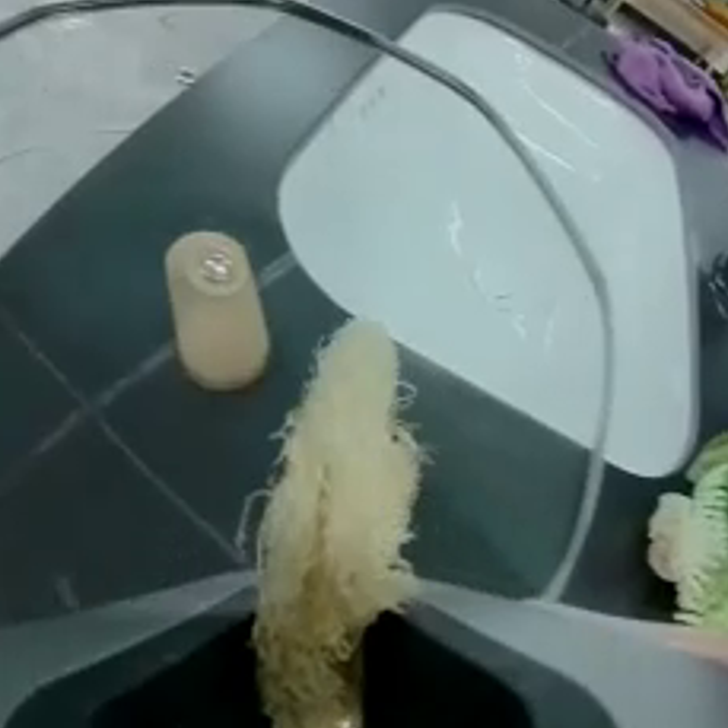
how wide the knob is? In cm, please. Just the number. -> 3.6
Let me know the length of the knob. In cm, please. Just the number. -> 6.8
please estimate depth for the knob
In cm, please. Just the number. -> 18.4
